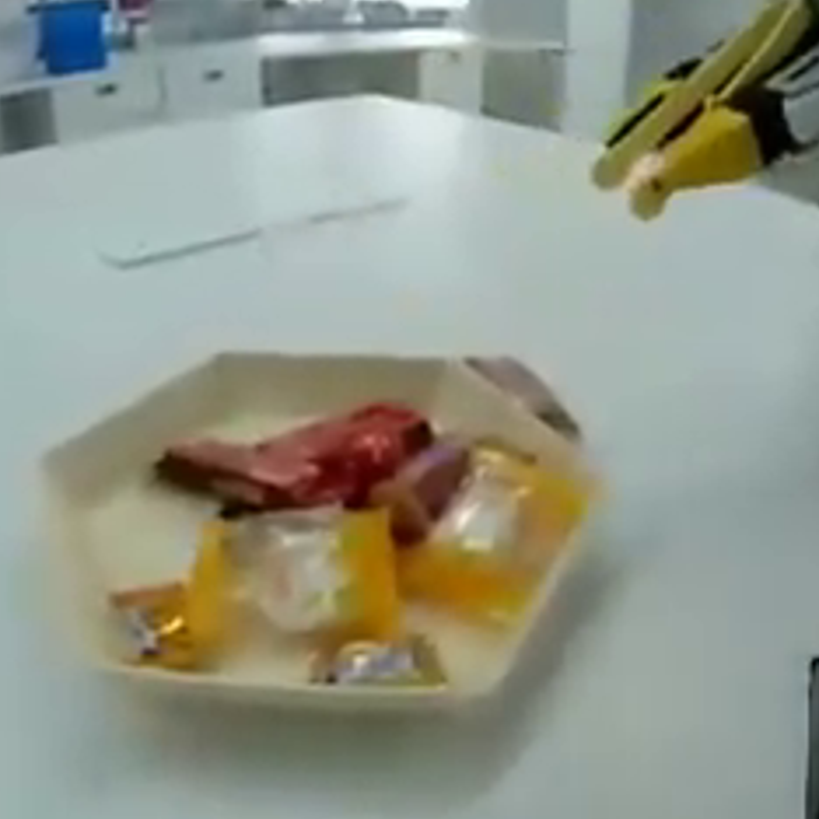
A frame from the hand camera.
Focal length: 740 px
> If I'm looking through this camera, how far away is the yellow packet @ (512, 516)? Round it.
About 25 cm
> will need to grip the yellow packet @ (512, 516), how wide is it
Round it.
About 4 cm
